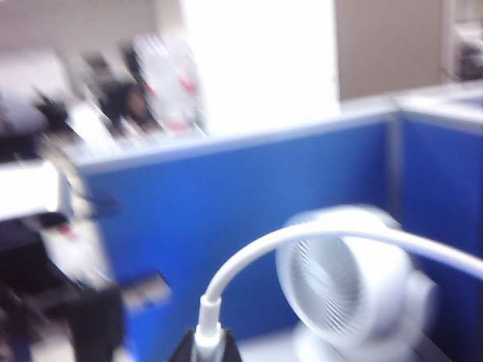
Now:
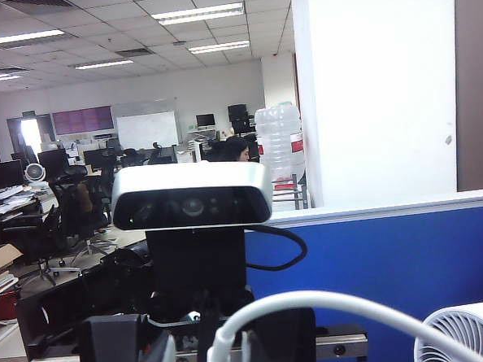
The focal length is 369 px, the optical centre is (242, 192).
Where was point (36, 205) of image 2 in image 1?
out of view
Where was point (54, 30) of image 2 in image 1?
out of view
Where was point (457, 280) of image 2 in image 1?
[319, 197]
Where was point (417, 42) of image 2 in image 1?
out of view
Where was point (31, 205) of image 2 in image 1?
out of view
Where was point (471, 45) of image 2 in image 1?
out of view
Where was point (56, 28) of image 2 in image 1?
out of view
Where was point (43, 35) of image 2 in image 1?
out of view
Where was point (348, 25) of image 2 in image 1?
out of view
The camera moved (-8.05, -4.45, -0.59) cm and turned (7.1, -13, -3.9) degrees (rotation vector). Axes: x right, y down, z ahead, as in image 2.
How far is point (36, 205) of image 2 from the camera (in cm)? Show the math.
In image 1: out of view, so can't triangulate
Depth by eye: about 426.6 cm
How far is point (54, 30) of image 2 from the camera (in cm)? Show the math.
In image 1: out of view, so can't triangulate
Depth by eye: about 489.8 cm
